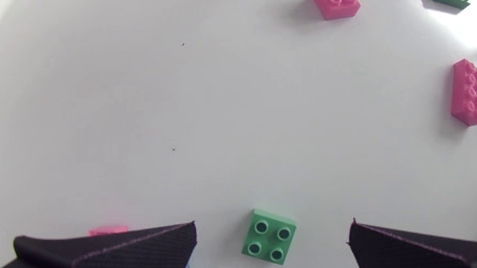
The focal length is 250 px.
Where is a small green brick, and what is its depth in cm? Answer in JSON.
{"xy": [269, 237], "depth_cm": 16.3}
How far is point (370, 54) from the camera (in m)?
0.187
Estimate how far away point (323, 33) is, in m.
0.185
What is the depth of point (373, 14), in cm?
18.8
